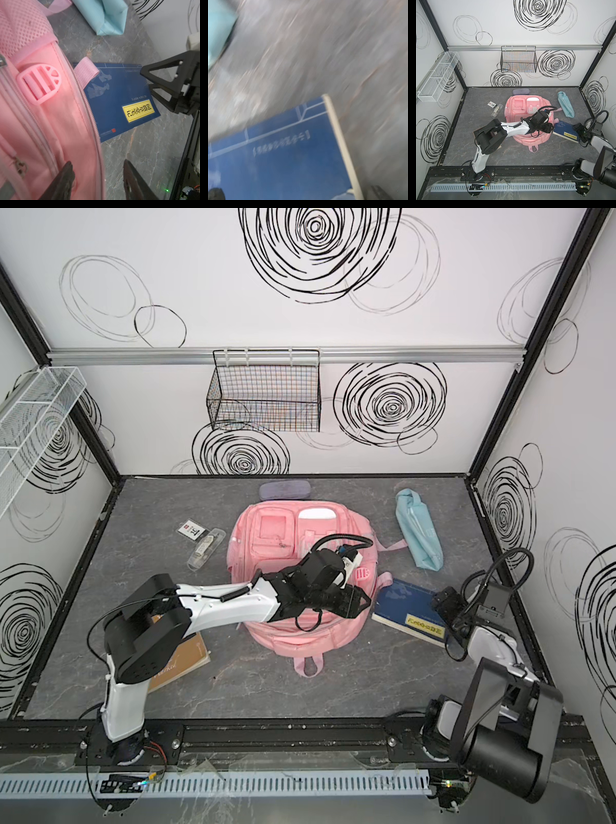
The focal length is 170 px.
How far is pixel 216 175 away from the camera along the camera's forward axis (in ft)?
0.497

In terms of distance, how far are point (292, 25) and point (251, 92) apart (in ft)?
0.197

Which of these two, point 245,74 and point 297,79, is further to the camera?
point 245,74

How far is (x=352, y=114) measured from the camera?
102 mm

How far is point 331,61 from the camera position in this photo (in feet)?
0.356

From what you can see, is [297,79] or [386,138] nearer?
[386,138]

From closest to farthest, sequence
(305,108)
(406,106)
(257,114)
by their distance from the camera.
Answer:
(406,106) < (305,108) < (257,114)

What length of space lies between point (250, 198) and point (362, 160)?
0.091 metres

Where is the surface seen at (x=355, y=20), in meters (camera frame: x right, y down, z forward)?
(0.027, -0.043, 0.102)

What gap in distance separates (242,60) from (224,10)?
0.130ft

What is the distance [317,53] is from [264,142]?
71 mm

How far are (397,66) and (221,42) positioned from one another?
0.407 ft

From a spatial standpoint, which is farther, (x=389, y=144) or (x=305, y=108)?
(x=305, y=108)

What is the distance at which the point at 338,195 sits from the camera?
10.2 centimetres

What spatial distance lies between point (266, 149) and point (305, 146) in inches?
1.31

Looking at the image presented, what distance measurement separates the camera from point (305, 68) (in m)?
0.117

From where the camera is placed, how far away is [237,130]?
148 millimetres

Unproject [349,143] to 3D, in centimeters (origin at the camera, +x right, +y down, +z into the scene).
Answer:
(2.3, 2.4, 10.3)

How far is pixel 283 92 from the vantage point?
0.125m

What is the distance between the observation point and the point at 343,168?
101 millimetres

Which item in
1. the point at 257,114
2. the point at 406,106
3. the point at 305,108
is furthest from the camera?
the point at 257,114

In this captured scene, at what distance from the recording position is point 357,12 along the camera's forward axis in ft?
0.332

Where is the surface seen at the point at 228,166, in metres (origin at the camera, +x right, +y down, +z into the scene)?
(-0.068, 0.053, 0.144)
